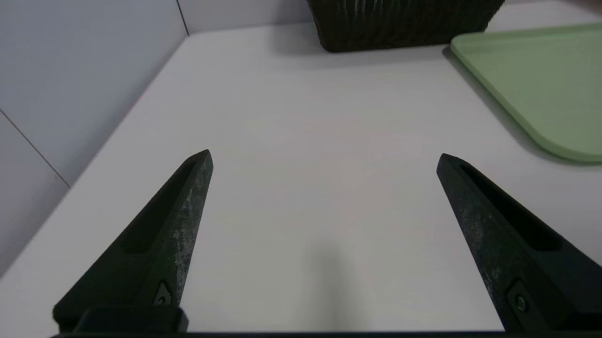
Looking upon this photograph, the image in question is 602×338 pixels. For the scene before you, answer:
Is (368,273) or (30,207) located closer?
(368,273)

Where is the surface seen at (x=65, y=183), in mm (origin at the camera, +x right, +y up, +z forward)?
(-226, -12, 289)

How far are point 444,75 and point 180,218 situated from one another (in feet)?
1.23

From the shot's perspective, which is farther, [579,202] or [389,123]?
[389,123]

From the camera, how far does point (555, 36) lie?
1.375 feet

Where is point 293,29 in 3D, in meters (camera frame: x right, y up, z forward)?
(-0.013, 0.256, 0.545)

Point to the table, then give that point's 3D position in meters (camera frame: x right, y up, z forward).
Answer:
[329,118], at (0.031, 0.056, 0.323)

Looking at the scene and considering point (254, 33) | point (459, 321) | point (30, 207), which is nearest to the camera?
point (459, 321)

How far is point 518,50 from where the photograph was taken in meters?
0.40

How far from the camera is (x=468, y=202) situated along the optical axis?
0.10 meters

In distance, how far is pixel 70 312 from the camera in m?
0.06

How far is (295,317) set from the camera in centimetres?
17.5

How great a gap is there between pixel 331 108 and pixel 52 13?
28.5cm

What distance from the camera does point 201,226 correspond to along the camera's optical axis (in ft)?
0.76

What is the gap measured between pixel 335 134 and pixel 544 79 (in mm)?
254

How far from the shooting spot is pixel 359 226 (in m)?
0.22

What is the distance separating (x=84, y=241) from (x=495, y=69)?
18.12 inches

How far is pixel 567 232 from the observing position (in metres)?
0.20
